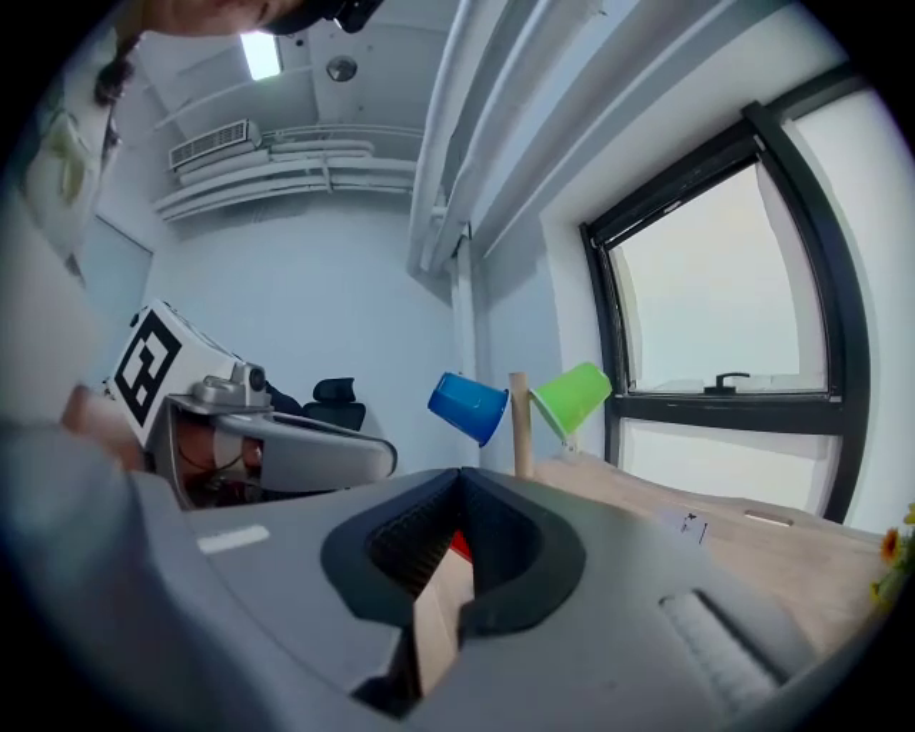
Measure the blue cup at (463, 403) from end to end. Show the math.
Real span ≈ 7.6 cm
Opposite edges: (435, 389), (499, 421)
Apparent span = √((499 - 435)² + (421 - 389)²) = 72 px
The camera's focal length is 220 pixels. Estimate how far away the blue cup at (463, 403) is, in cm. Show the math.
Depth = focal length × real span / apparent span = 220 × 7.6 / 72 = 23.2 cm
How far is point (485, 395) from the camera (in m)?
0.228
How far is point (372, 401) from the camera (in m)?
1.647
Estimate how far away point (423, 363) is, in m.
1.792
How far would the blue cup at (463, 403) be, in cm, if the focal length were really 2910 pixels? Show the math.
Depth = focal length × real span / apparent span = 2910 × 7.6 / 72 = 307.2 cm
